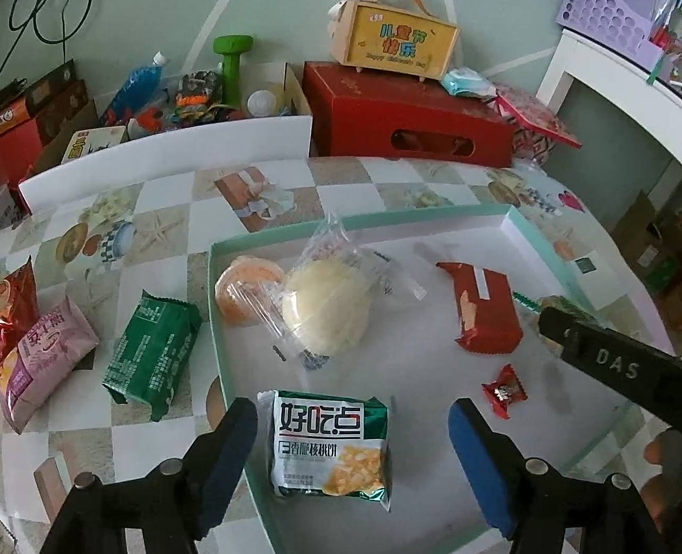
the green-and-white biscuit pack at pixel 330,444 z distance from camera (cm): 14.1
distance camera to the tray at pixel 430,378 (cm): 19.8
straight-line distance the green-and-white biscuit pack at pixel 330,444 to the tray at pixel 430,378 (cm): 8.7
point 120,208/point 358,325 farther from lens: point 120,208
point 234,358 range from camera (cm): 19.2
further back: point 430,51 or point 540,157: point 540,157
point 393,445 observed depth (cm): 16.7
